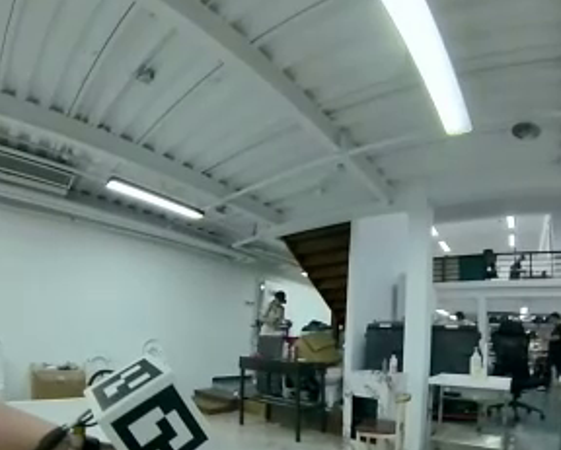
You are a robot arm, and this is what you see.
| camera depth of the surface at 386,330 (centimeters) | 291.4 |
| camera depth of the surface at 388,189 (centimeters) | 323.8 |
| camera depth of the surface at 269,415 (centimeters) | 336.8 |
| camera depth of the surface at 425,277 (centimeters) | 266.8 |
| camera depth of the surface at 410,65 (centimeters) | 191.2 |
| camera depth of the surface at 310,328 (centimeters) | 444.3 |
